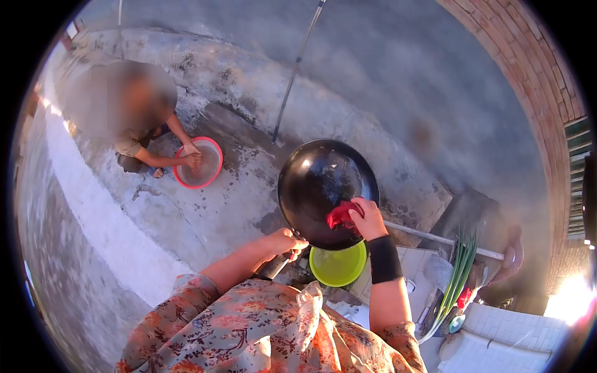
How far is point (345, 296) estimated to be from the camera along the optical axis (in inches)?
44.79

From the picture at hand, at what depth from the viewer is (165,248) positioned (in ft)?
3.396

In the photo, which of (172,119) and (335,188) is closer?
(335,188)

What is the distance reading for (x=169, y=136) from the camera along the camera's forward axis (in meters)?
1.107

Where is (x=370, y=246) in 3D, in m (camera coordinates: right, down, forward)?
(0.137, 0.103, 0.390)

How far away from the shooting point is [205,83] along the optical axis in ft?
3.865

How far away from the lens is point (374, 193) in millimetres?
561

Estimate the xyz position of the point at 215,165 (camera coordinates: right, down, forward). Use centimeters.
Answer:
(-59.6, -21.8, 112.6)

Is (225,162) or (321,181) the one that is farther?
(225,162)

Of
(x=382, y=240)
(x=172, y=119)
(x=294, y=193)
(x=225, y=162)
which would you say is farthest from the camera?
(x=225, y=162)

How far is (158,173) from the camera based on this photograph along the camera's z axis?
1051mm

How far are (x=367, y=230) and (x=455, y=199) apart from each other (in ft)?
4.409

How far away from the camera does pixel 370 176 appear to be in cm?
55.6

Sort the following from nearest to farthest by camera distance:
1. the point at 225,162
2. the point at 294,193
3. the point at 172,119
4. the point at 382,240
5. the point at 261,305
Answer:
the point at 261,305, the point at 382,240, the point at 294,193, the point at 172,119, the point at 225,162

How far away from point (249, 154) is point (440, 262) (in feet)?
4.326

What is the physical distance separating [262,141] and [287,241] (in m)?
1.141

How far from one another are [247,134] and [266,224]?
2.278 feet

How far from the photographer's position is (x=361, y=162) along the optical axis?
1.825ft

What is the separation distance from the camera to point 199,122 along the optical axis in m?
1.238

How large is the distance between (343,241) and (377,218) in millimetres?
137

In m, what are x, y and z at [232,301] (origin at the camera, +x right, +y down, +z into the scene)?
(-0.107, 0.147, 0.229)

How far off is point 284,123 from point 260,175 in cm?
42.3

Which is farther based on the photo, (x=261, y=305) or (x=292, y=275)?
(x=292, y=275)
